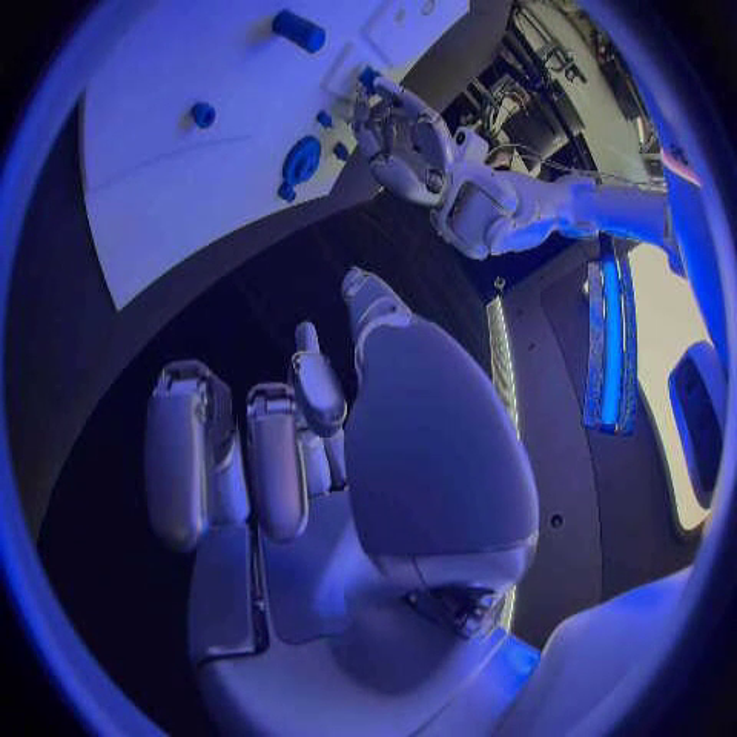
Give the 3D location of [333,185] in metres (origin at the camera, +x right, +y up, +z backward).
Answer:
(-0.061, 0.312, -0.372)

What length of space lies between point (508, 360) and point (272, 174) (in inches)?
91.14

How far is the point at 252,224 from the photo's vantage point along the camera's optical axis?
252mm

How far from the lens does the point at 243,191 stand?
175mm

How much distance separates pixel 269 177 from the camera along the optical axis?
0.639ft

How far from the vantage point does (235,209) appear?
186 mm

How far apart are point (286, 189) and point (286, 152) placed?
0.153 feet

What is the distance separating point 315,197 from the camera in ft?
1.10

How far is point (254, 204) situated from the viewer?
20.9 centimetres

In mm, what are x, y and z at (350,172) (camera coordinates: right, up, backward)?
(-26, 352, -384)

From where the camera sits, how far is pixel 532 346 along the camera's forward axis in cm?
168.4

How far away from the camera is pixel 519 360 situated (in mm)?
1729

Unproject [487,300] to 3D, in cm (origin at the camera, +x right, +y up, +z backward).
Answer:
(168.0, 73.4, -242.2)

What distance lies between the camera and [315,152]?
0.21 metres
